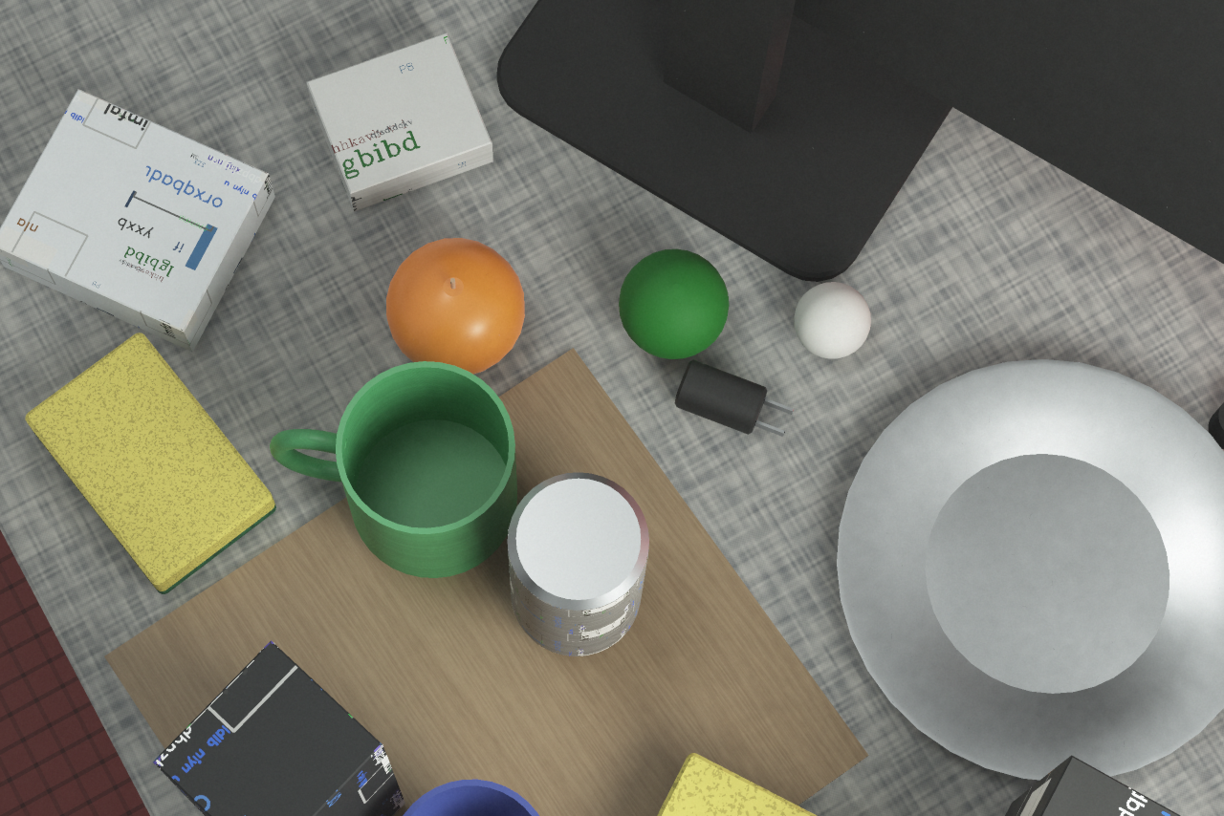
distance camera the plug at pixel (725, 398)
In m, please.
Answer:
That's 1.35 meters.
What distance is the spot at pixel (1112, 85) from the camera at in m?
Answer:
Its depth is about 1.19 meters.
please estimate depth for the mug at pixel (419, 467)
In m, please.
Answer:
It's about 1.36 meters away.
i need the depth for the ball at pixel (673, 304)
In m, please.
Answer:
The depth is 1.33 meters.
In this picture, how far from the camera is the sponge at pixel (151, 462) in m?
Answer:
About 1.33 meters.
